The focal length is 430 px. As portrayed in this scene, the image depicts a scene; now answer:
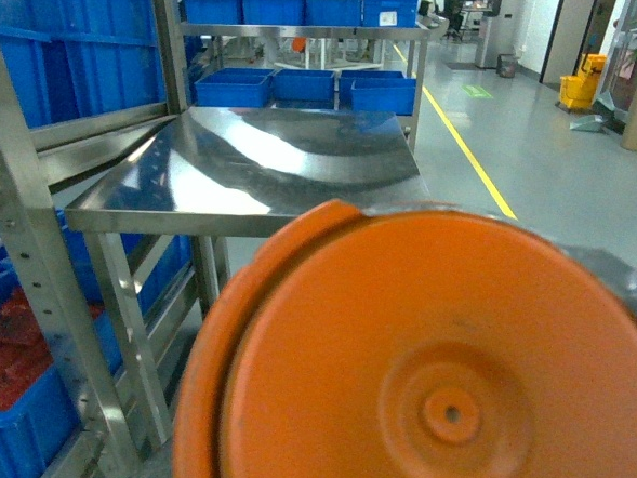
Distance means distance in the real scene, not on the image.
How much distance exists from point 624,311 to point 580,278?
1.1 cm

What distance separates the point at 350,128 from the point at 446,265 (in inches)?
37.22

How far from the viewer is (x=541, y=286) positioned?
0.099 metres

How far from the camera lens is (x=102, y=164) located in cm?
76.4

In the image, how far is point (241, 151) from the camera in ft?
2.826

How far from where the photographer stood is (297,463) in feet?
0.295

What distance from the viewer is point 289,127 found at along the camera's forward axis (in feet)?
3.320

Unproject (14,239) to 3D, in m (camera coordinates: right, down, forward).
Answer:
(-0.399, 0.001, 0.566)

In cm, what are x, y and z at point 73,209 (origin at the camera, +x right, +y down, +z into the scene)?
(-35.1, -4.3, 61.8)

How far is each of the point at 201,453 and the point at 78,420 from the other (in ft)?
2.920

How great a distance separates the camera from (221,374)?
0.298 ft

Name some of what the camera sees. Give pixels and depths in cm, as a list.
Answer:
- round orange cap (429, 373): 10.1 cm

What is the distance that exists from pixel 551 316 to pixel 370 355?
0.042 metres

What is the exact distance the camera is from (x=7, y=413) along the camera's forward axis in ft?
2.112

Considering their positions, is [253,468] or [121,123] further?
[121,123]

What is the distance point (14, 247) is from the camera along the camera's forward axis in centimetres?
57.2

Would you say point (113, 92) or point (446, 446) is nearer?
point (446, 446)
